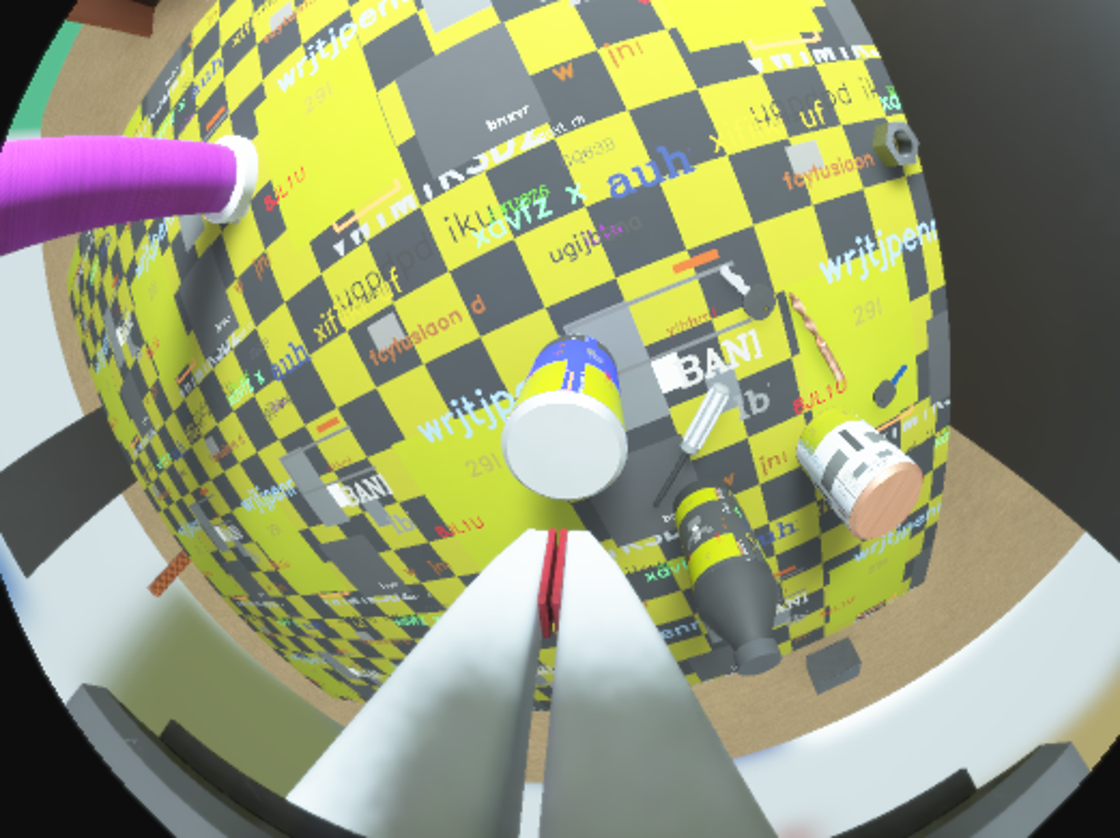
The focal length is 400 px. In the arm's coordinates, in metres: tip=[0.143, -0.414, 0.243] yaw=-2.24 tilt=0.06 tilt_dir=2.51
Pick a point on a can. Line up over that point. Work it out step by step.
Can: at (568, 422)
Where the gripper would land: (585, 331)
Error right in the image ≈ -0.005 m
Error up in the image ≈ -0.016 m
Image right, in the arm's axes = (cos(yaw), sin(yaw)) = (cos(-2.24), sin(-2.24)) = (-0.620, -0.784)
Image up, in the arm's axes = (-sin(yaw), cos(yaw)) = (0.784, -0.620)
Move = error right × image right + error up × image up = -0.005 × (-0.620, -0.784) + (-0.016) × (0.784, -0.620) = (-0.009, 0.014) m
Target = tip + move = (0.143, -0.414) + (-0.009, 0.014) = (0.134, -0.400) m
Distance to move = √((-0.009)² + 0.014²) = 0.017 m
Already lined up (within 0.02 m)? 0.017 < 0.02, so yes
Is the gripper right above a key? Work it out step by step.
Key: at (753, 295)
Where the gripper would land: (585, 331)
Error right in the image ≈ 0.130 m
Error up in the image ≈ 0.030 m
Image right, in the arm's axes = (cos(yaw), sin(yaw)) = (cos(-2.24), sin(-2.24)) = (-0.620, -0.784)
Image up, in the arm's axes = (-sin(yaw), cos(yaw)) = (0.784, -0.620)
Move = error right × image right + error up × image up = 0.130 × (-0.620, -0.784) + 0.030 × (0.784, -0.620) = (-0.057, -0.121) m
Target = tip + move = (0.143, -0.414) + (-0.057, -0.121) = (0.086, -0.535) m
Distance to move = √((-0.057)² + (-0.121)²) = 0.134 m
Lined up (within 0.02 m)? 0.134 ≥ 0.02, so no
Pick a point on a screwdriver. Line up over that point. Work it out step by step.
Screwdriver: at (699, 430)
Where the gripper would land: (585, 331)
Error right in the image ≈ 0.091 m
Error up in the image ≈ -0.078 m
Image right, in the arm's axes = (cos(yaw), sin(yaw)) = (cos(-2.24), sin(-2.24)) = (-0.620, -0.784)
Image up, in the arm's axes = (-sin(yaw), cos(yaw)) = (0.784, -0.620)
Move = error right × image right + error up × image up = 0.091 × (-0.620, -0.784) + (-0.078) × (0.784, -0.620) = (-0.118, -0.023) m
Target = tip + move = (0.143, -0.414) + (-0.118, -0.023) = (0.025, -0.437) m
Distance to move = √((-0.118)² + (-0.023)²) = 0.120 m
Already lined up (within 0.02 m)? 0.120 ≥ 0.02, so no
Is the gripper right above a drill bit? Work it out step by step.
Drill bit: at (817, 338)
Where the gripper would land: (585, 331)
Error right in the image ≈ 0.193 m
Error up in the image ≈ -0.003 m
Image right, in the arm's axes = (cos(yaw), sin(yaw)) = (cos(-2.24), sin(-2.24)) = (-0.620, -0.784)
Image up, in the arm's axes = (-sin(yaw), cos(yaw)) = (0.784, -0.620)
Move = error right × image right + error up × image up = 0.193 × (-0.620, -0.784) + (-0.003) × (0.784, -0.620) = (-0.122, -0.149) m
Target = tip + move = (0.143, -0.414) + (-0.122, -0.149) = (0.021, -0.563) m
Distance to move = √((-0.122)² + (-0.149)²) = 0.193 m
Lined up (within 0.02 m)? 0.193 ≥ 0.02, so no
